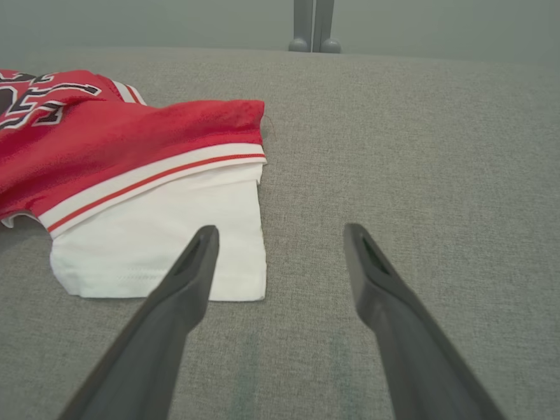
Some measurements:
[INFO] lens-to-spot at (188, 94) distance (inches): 12.4
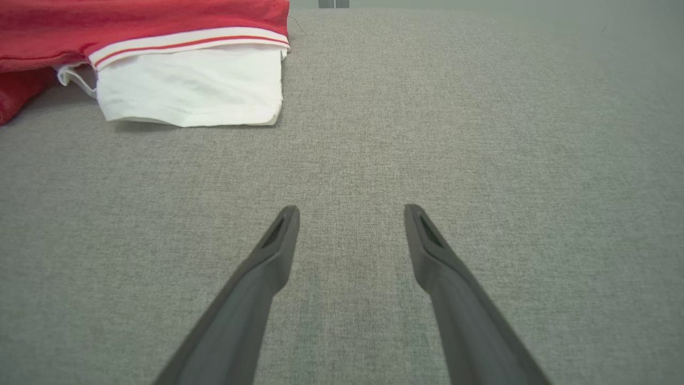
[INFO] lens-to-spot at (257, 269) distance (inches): 3.0
